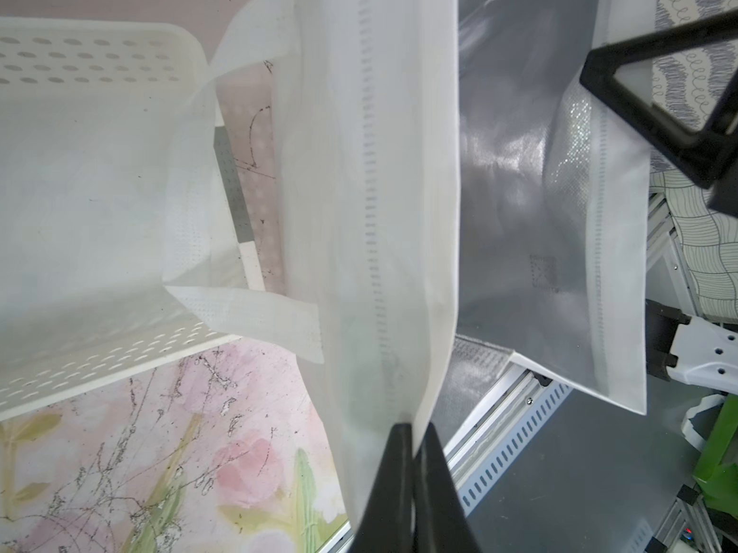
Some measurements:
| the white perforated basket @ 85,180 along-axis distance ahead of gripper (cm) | 20.2 |
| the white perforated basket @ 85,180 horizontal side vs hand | left |
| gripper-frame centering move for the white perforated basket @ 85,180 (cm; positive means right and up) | (-27.0, 2.4) |
